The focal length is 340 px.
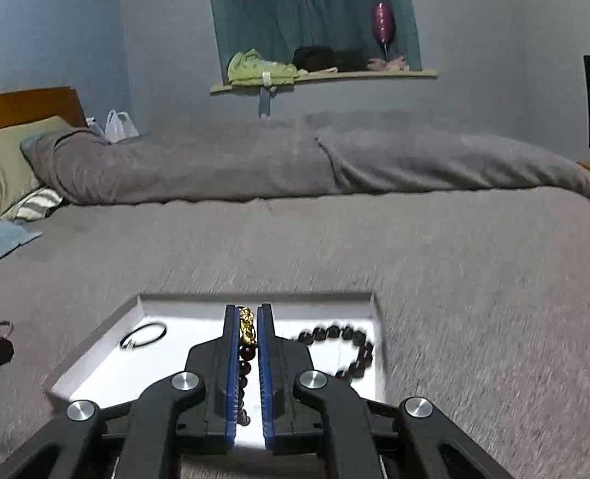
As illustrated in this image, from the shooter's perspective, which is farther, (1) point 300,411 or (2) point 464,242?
(2) point 464,242

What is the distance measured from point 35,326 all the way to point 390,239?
562 mm

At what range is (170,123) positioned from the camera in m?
2.28

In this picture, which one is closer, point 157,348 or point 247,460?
point 247,460

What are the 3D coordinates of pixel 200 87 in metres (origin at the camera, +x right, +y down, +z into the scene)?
(-0.652, -1.099, 2.171)

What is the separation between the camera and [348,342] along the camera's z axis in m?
0.32

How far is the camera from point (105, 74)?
1.83 metres

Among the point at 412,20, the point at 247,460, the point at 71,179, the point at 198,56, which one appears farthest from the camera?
the point at 198,56

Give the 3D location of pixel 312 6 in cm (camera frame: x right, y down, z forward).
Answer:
(22.3, -196.3, 236.2)

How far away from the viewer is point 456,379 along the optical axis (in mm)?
249

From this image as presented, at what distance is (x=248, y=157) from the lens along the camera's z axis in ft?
2.81

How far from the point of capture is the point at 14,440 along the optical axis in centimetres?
18.3

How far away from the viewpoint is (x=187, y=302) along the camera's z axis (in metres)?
0.38

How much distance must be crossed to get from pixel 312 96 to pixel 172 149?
139.1 cm

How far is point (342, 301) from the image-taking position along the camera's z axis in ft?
1.13

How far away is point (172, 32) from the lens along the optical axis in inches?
78.69

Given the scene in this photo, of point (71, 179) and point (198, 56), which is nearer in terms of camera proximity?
point (71, 179)

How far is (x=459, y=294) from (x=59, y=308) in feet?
1.82

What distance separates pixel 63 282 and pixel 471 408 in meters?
0.62

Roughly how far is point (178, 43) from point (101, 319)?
232.4 cm

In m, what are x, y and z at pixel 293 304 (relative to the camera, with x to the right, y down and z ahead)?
(-0.001, 0.069, 0.357)

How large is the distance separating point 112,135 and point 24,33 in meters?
0.92

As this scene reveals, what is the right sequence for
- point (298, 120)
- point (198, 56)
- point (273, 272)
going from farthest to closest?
point (198, 56), point (298, 120), point (273, 272)
